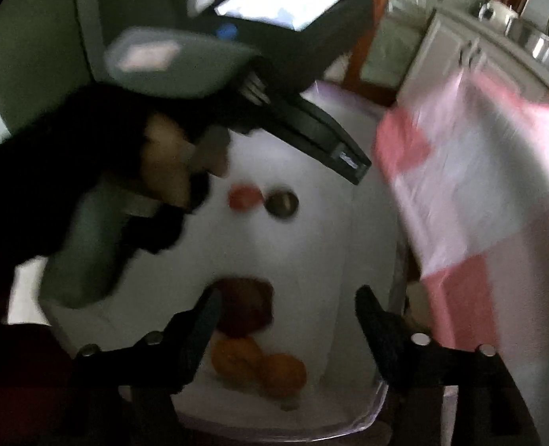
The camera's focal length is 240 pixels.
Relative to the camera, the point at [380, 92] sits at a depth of 1274 mm.
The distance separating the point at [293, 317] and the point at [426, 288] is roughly 159 mm.
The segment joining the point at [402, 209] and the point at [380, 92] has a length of 1519 mm.
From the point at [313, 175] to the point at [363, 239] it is 132 mm.
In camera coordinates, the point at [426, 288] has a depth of 110 mm.
